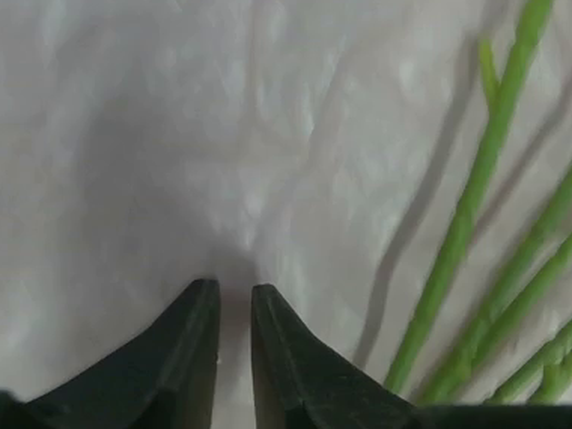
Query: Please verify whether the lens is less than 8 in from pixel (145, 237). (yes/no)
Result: Yes
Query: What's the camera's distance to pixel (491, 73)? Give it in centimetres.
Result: Roughly 15.8 cm
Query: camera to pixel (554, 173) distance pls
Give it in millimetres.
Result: Roughly 169 mm
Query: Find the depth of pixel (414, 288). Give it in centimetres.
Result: Roughly 16.6 cm
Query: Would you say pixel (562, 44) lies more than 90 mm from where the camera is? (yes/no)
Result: Yes
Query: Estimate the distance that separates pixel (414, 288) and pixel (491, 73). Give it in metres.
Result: Roughly 0.055 m
